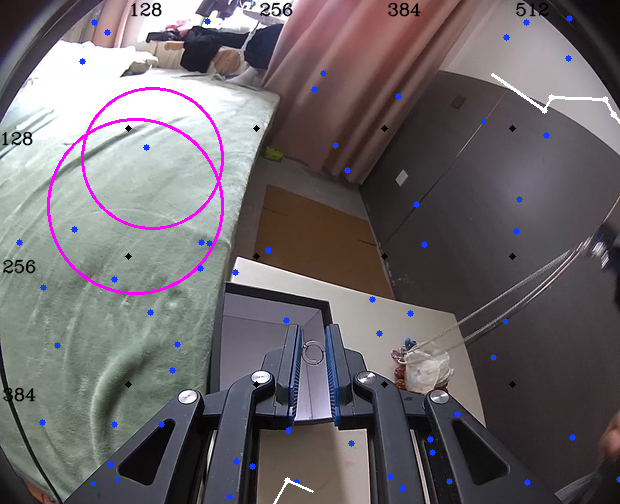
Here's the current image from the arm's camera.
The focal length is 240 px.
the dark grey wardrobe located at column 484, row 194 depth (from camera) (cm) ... 74
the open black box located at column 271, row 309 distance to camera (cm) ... 23
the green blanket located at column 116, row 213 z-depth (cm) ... 24
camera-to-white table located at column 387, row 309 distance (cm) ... 36
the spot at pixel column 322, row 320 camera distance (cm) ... 23
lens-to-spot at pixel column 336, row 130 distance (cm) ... 133
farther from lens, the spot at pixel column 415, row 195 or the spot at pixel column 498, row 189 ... spot at pixel column 415, row 195
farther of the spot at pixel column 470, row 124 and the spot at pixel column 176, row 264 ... spot at pixel column 470, row 124
